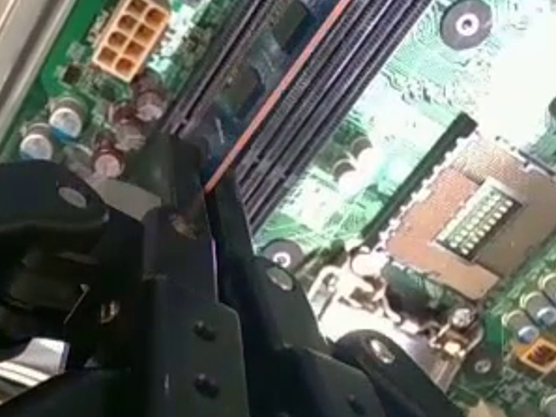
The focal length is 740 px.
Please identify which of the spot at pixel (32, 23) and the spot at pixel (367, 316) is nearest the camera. the spot at pixel (32, 23)
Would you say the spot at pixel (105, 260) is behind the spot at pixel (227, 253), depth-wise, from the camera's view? no
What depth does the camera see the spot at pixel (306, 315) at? 120 mm
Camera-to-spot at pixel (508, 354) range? 233 mm
